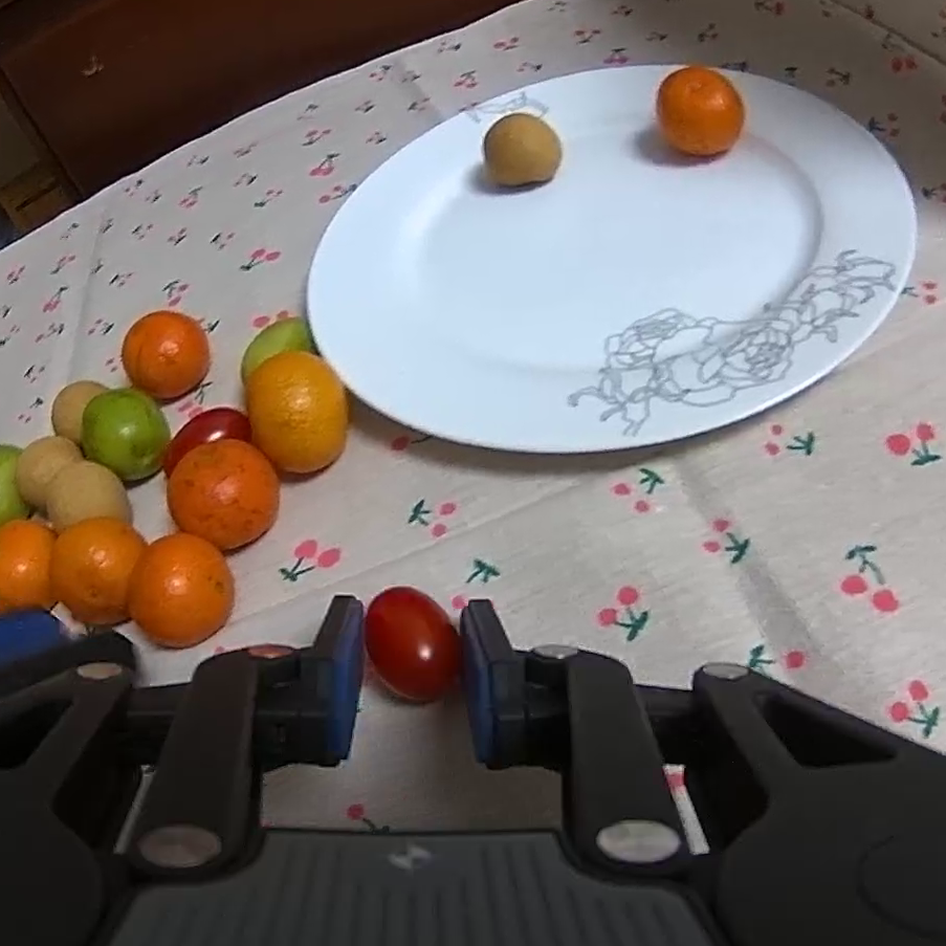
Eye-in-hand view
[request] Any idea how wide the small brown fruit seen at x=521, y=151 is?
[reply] 30 millimetres
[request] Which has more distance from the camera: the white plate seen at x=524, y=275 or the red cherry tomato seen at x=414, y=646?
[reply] the white plate
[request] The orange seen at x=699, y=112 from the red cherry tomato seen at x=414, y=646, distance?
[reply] 207 millimetres
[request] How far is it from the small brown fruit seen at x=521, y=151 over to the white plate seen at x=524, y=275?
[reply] 54 millimetres
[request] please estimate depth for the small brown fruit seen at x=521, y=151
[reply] 270 millimetres
